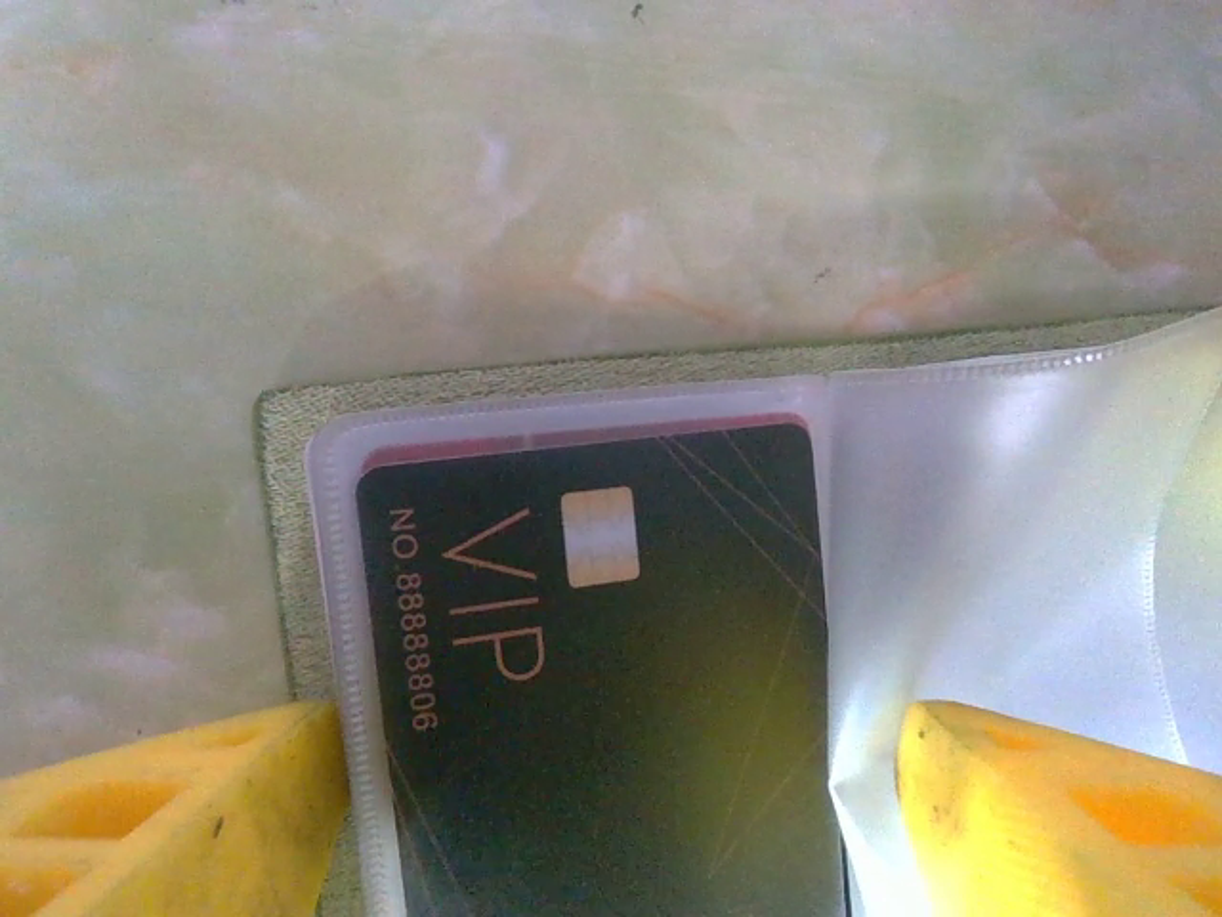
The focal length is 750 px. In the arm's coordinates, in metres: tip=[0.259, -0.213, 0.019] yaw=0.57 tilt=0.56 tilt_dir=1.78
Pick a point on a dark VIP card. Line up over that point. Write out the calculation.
Dark VIP card: at (611, 650)
Going straight down, the gripper lands at: (619, 692)
Offset right in the image ≈ -0.002 m
Offset up in the image ≈ 0.007 m
Image right, in the arm's axes = (cos(yaw), sin(yaw)) = (cos(0.57), sin(0.57)) = (0.842, 0.540)
Image up, in the arm's axes = (-sin(yaw), cos(yaw)) = (-0.540, 0.842)
Move = offset right × image right + offset up × image up = -0.002 × (0.842, 0.540) + 0.007 × (-0.540, 0.842) = (-0.005, 0.005) m
New position = tip + move = (0.259, -0.213) + (-0.005, 0.005) = (0.254, -0.208) m
Distance to move = √((-0.005)² + 0.005²) = 0.007 m
Lined up to begin with (within 0.02 m)? 0.007 < 0.02, so yes
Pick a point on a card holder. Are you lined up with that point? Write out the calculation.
Card holder: at (554, 375)
Going straight down, the gripper lands at: (619, 692)
Offset right in the image ≈ -0.007 m
Offset up in the image ≈ 0.040 m
Image right, in the arm's axes = (cos(yaw), sin(yaw)) = (cos(0.57), sin(0.57)) = (0.842, 0.540)
Image up, in the arm's axes = (-sin(yaw), cos(yaw)) = (-0.540, 0.842)
Move = offset right × image right + offset up × image up = -0.007 × (0.842, 0.540) + 0.040 × (-0.540, 0.842) = (-0.027, 0.030) m
New position = tip + move = (0.259, -0.213) + (-0.027, 0.030) = (0.232, -0.183) m
Distance to move = √((-0.027)² + 0.030²) = 0.040 m
Lined up (within 0.02 m)? 0.040 ≥ 0.02, so no
